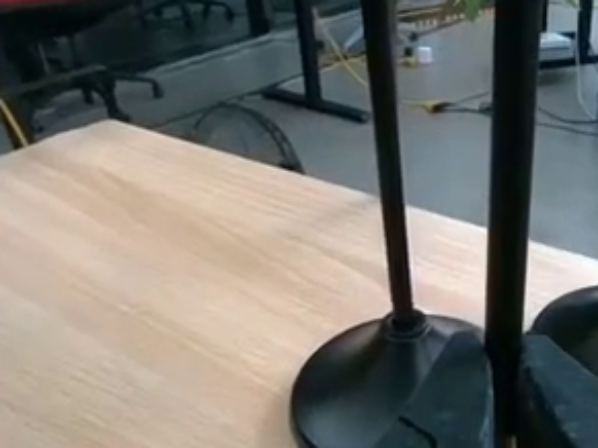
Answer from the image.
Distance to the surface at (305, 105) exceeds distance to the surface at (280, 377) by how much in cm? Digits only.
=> 323
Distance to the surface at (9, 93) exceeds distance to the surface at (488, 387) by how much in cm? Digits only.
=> 240
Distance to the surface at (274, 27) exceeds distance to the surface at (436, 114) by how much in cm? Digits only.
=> 124
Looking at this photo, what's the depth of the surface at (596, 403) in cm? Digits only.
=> 7
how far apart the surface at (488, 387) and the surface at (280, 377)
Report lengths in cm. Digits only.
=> 14
